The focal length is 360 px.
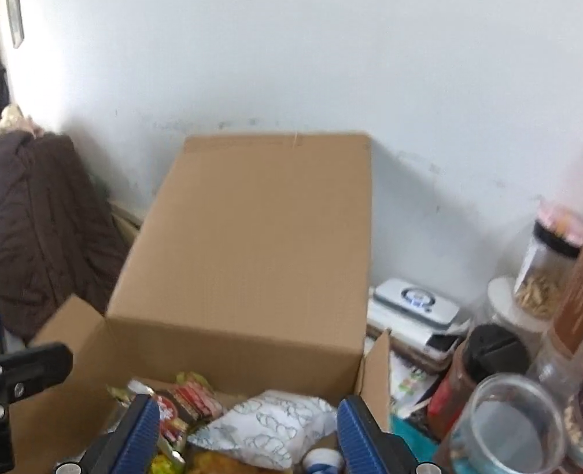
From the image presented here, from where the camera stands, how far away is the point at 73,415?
231mm

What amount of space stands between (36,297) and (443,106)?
2.560 ft

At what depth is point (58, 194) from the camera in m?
0.66

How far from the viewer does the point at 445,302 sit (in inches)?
14.82

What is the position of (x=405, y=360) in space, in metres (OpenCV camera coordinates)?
(0.127, 0.128, 0.357)

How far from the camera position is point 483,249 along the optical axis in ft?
1.12

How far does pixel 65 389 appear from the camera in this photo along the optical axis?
227 millimetres

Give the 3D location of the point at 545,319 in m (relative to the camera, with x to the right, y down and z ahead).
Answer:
(0.234, 0.060, 0.259)

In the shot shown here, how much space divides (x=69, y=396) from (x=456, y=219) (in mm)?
410

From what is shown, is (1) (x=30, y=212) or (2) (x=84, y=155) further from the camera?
(2) (x=84, y=155)

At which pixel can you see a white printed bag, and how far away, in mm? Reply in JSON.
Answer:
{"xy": [268, 429], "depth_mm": 215}

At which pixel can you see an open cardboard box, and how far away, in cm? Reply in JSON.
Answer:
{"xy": [257, 258], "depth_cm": 31.0}

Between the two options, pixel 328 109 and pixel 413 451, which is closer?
pixel 413 451

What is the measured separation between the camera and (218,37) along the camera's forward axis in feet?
1.55

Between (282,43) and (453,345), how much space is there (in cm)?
40.5

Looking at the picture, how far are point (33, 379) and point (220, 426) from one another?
0.16 metres

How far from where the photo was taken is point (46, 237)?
627mm

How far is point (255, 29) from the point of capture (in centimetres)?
42.6

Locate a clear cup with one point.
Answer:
(511, 432)

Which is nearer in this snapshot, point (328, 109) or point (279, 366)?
point (279, 366)
